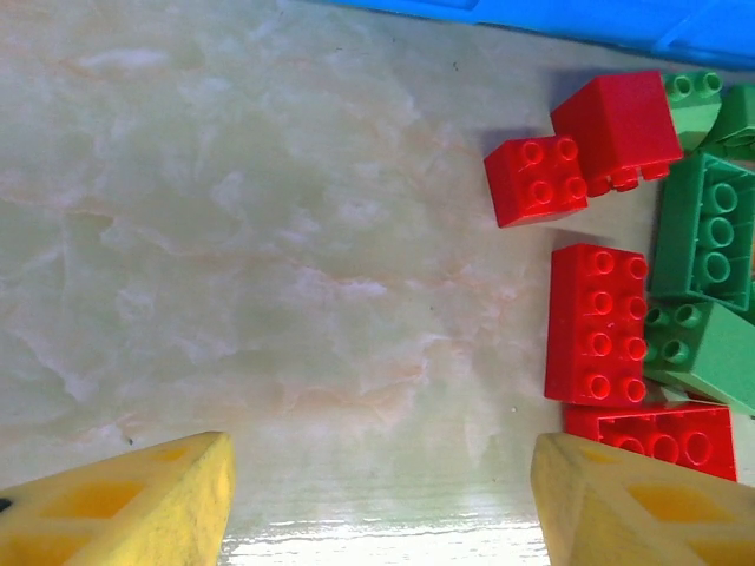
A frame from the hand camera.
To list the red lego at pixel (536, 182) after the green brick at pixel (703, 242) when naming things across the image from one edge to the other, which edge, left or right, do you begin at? Right.
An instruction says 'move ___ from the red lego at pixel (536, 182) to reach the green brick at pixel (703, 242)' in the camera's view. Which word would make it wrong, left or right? Left.
